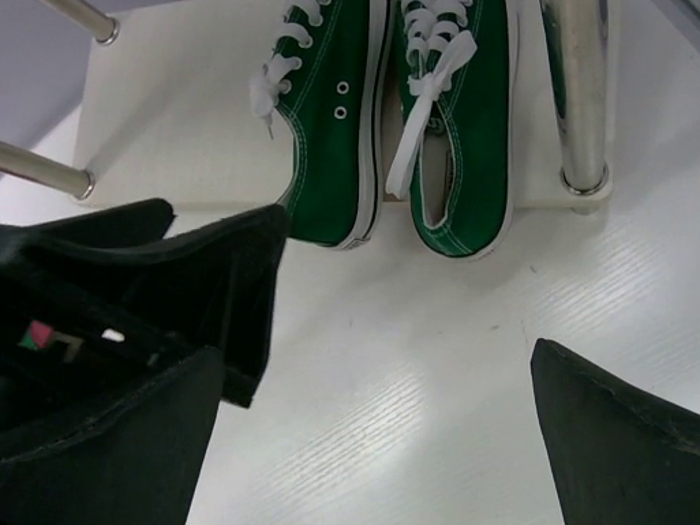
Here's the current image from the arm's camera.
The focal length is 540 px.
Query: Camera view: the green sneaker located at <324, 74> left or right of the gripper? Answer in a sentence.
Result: Relative to my fingers, the green sneaker located at <324, 74> is on my left.
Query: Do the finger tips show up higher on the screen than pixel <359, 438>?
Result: Yes.
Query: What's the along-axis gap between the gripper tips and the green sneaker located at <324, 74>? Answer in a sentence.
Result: The fingertips would draw level with the green sneaker located at <324, 74> after a forward move of 9.9in.
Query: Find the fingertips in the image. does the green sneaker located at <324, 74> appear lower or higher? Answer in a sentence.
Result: In the image, the green sneaker located at <324, 74> appears higher than the fingertips.
